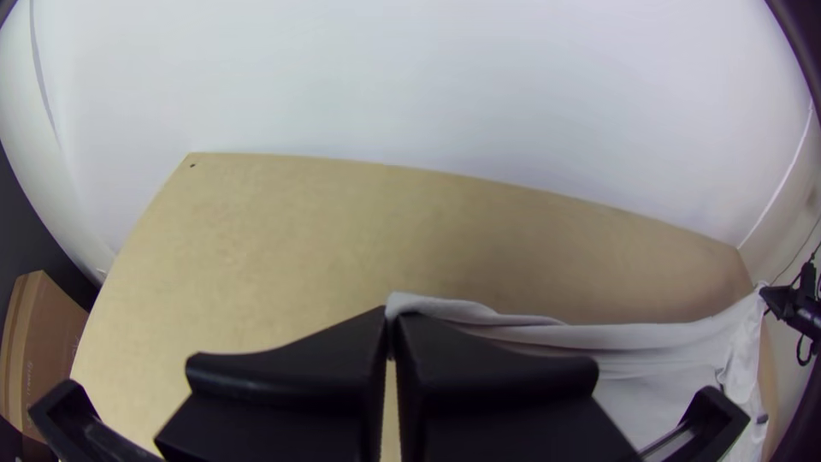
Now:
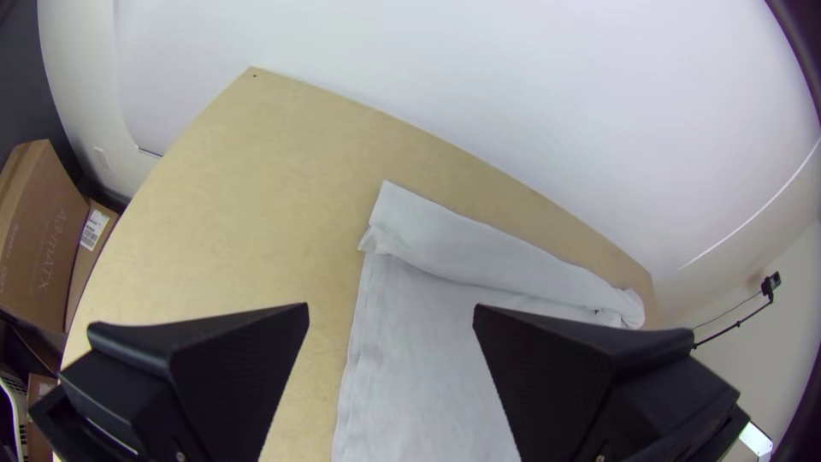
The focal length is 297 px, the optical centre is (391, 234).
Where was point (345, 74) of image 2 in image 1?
[306, 122]
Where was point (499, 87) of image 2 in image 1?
[540, 70]
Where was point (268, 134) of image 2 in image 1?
[204, 257]
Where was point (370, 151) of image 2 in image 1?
[373, 237]
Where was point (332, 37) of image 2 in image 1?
[265, 74]
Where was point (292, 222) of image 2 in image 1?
hidden
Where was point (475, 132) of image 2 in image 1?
[524, 150]
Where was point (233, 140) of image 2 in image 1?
[160, 280]
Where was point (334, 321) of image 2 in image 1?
out of view
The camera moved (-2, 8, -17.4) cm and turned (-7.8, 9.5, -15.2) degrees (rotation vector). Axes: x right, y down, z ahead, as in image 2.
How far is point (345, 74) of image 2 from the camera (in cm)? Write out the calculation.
In image 1: (306, 122)
Lens distortion: too large to triangulate
Depth: about 42.5 cm
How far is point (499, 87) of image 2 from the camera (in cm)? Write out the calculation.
In image 1: (540, 70)
Lens distortion: too large to triangulate
Depth: about 40.9 cm
